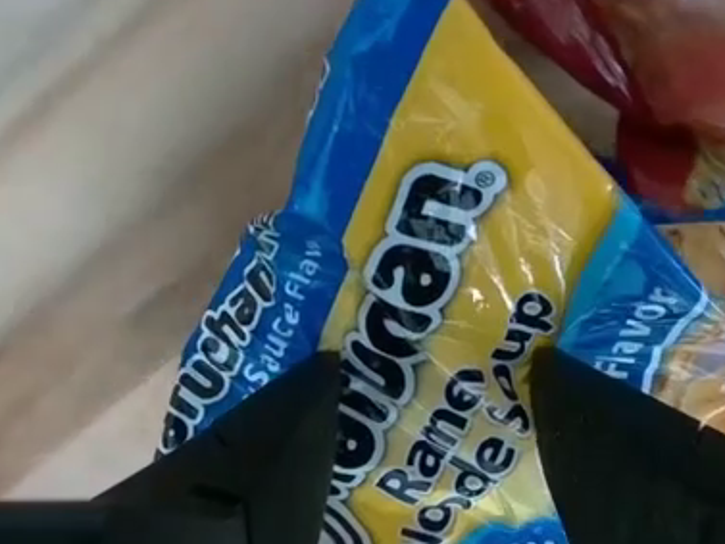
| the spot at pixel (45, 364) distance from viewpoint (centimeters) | 12.1 |
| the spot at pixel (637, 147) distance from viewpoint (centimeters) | 11.3 |
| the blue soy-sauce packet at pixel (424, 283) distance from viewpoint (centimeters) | 9.7 |
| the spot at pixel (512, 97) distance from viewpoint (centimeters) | 9.2 |
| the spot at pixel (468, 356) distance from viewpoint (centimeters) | 10.1 |
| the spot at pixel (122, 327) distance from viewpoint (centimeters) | 12.0 |
